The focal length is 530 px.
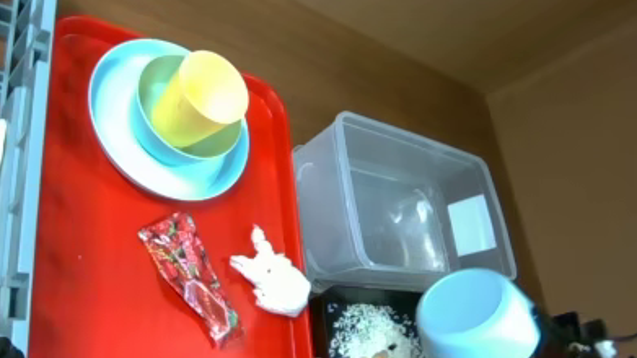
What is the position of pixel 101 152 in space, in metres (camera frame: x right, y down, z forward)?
(-0.205, -0.025, 0.486)

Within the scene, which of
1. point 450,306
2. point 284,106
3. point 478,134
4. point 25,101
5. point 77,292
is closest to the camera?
point 25,101

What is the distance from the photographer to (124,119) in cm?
50.6

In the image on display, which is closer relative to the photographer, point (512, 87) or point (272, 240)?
point (272, 240)

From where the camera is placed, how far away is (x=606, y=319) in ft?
2.927

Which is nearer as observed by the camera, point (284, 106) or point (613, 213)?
point (284, 106)

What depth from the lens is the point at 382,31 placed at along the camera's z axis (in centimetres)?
90.4

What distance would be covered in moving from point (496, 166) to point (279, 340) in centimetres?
66.0

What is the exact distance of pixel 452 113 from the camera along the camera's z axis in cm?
100.5

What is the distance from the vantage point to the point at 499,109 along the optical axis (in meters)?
1.108

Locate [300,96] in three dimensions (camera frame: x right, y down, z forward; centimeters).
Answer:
(-2.6, -11.2, 72.2)

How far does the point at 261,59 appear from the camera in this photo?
27.39 inches

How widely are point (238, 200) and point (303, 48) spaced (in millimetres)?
295

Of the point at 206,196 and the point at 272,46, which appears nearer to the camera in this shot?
the point at 206,196

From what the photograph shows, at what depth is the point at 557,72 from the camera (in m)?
1.023

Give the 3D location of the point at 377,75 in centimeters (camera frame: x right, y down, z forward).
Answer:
(9.4, -16.9, 87.5)

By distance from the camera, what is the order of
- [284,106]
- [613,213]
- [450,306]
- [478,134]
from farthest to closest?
[478,134]
[613,213]
[284,106]
[450,306]

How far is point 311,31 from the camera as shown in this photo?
2.615ft

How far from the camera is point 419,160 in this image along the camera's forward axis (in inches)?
29.53

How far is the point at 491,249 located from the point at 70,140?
0.560 meters

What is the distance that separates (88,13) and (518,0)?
668 millimetres

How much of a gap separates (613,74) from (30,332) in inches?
37.99

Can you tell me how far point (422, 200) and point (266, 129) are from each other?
11.75 inches
